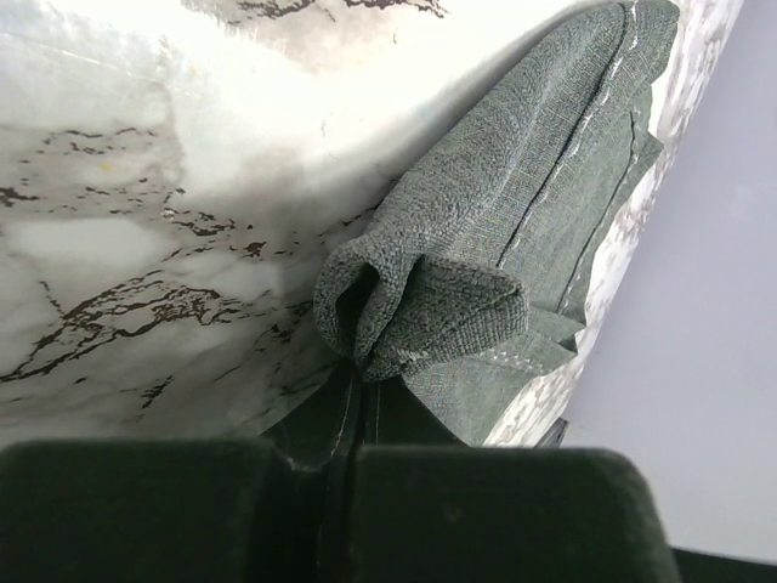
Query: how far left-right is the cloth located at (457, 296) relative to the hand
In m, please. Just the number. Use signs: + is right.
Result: 0.023
